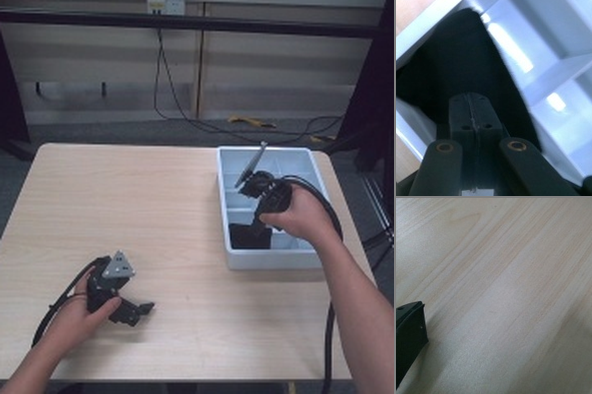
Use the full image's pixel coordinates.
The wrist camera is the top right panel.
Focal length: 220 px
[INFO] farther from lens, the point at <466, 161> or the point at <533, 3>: The point at <533, 3>
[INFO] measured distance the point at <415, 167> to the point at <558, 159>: 12.6cm
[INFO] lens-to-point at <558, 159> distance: 17.6cm
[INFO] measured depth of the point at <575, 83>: 20.6cm
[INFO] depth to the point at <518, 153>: 7.0cm
